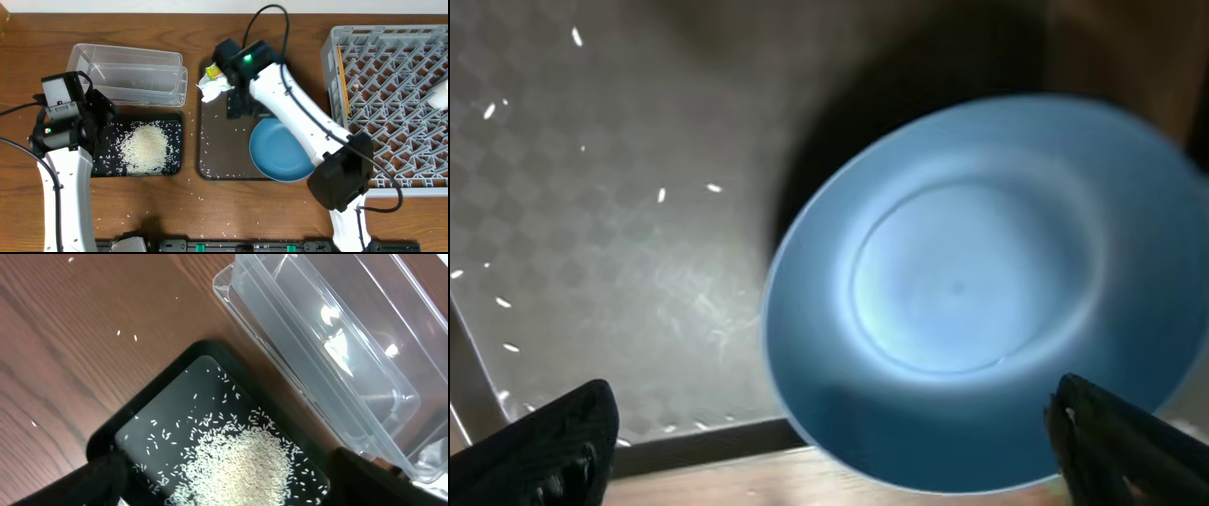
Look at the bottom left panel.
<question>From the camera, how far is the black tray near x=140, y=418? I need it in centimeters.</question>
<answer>27.5 cm</answer>
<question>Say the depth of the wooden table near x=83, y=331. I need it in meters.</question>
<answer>0.281 m</answer>
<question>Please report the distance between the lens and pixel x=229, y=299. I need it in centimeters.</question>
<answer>30.9 cm</answer>
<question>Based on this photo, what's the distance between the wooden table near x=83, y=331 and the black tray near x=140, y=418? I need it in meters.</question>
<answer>0.131 m</answer>
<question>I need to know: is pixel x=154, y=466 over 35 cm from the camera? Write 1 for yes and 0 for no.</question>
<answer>0</answer>
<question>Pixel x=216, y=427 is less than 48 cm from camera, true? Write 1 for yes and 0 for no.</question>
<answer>1</answer>
